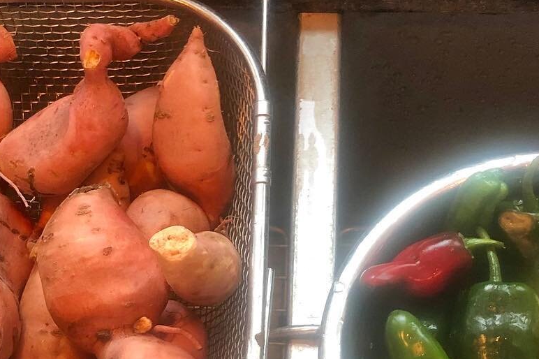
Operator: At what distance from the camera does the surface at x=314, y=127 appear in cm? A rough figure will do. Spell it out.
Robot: Seventy-seven centimetres.
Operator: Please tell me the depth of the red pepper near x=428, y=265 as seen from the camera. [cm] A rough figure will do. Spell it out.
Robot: Seventy centimetres.
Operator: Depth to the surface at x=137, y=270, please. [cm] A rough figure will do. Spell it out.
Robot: Sixty-eight centimetres.
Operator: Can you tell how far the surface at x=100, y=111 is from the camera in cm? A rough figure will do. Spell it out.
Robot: Seventy-three centimetres.
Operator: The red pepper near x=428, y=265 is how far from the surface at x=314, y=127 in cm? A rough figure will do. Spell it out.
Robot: Twelve centimetres.
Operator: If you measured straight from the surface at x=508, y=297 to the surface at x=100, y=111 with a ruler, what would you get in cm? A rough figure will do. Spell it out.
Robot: Twenty-six centimetres.
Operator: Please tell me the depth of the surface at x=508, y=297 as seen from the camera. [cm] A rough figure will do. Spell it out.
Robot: Sixty-nine centimetres.
